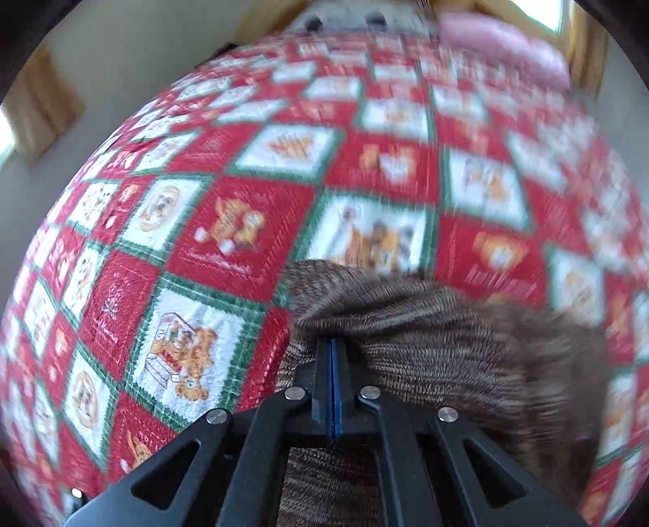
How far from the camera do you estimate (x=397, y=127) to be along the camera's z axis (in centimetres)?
23.1

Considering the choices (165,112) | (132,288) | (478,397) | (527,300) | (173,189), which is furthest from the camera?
(165,112)

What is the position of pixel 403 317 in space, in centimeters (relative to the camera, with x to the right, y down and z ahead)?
(3.6, 1.9, 11.4)

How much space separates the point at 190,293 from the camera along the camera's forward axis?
0.15 meters

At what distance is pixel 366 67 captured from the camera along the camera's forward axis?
349mm

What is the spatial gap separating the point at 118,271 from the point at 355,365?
0.22 meters

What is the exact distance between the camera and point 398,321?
0.373 ft

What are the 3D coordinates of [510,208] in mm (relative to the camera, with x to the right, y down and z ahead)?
(163, -63, 172)

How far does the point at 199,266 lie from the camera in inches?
6.43

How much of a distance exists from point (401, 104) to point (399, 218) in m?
0.21

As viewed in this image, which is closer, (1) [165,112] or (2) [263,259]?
(2) [263,259]

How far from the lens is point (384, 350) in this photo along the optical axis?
111 millimetres

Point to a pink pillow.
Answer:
(503, 44)

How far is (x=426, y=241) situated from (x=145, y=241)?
9.26 inches

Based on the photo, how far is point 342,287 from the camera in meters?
0.12

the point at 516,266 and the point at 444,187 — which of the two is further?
the point at 444,187

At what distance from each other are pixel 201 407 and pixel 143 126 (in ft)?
1.86

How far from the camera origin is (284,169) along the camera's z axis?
199 mm
